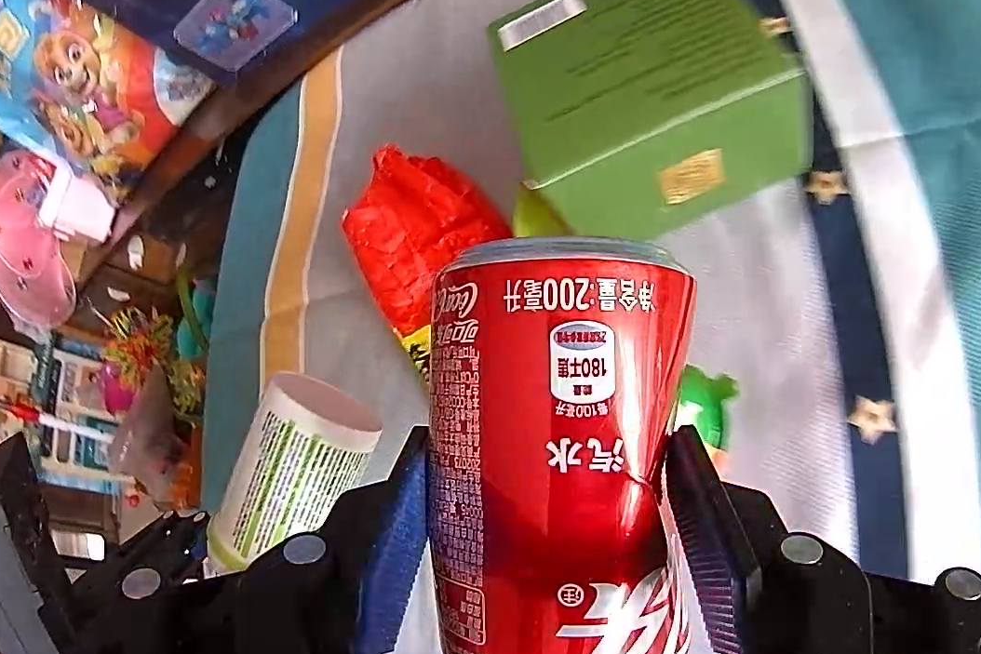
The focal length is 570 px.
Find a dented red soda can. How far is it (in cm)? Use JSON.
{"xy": [557, 481], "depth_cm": 9.4}
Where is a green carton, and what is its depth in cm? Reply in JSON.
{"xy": [646, 91], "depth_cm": 17.9}
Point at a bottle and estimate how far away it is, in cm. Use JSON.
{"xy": [288, 459], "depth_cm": 18.5}
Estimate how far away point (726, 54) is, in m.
0.17
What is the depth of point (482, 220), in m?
0.28
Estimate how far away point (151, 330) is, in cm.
95.4
